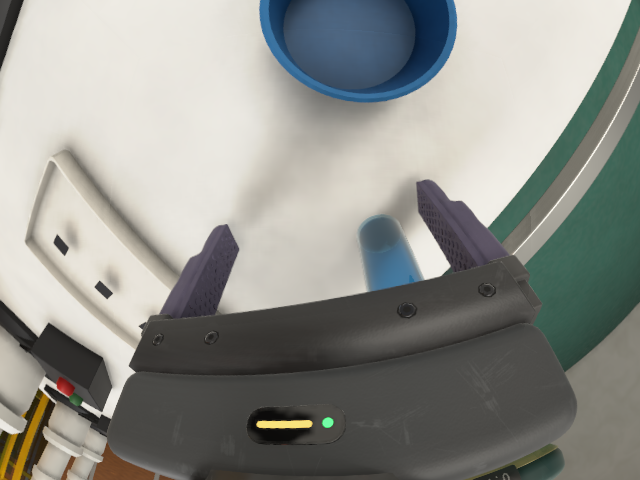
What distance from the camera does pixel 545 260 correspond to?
3.919ft

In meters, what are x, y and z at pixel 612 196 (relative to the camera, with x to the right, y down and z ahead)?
(1.806, -0.269, 0.928)

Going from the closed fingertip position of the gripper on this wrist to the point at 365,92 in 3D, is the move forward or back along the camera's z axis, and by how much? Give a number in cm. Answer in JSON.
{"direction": "back", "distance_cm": 5.4}

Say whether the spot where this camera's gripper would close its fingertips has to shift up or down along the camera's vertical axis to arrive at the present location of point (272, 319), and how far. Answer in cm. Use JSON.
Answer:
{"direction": "down", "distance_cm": 3.4}

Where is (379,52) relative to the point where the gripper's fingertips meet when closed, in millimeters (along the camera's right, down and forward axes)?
(30, -84, -38)

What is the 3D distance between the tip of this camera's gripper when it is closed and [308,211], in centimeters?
2.2

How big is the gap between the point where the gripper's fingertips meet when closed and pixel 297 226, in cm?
3.1

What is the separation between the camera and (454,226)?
0.099m

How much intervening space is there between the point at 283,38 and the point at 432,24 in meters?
0.071

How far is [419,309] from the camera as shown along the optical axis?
0.187 ft

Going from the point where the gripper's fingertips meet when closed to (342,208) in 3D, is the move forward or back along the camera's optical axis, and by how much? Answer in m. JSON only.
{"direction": "forward", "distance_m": 0.019}

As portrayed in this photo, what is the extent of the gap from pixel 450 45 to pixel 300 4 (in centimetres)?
7.8

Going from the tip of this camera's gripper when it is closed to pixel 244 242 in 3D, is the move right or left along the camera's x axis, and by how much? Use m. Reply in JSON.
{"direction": "left", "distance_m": 0.055}

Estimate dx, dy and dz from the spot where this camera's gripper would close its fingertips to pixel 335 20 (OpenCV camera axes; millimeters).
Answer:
(7, -98, -48)

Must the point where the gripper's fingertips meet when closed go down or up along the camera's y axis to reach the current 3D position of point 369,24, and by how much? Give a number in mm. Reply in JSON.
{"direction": "up", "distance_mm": 97}

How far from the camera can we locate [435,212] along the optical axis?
0.116 m

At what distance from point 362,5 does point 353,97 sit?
0.067 meters

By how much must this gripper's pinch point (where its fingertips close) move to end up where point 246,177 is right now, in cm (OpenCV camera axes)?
(-4.6, -2.5, 0.6)

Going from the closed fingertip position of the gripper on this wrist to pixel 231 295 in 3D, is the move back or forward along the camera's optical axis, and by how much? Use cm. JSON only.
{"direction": "forward", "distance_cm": 6.5}

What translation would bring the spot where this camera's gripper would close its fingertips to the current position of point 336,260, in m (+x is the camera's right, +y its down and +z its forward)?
(0.011, 0.028, 0.042)
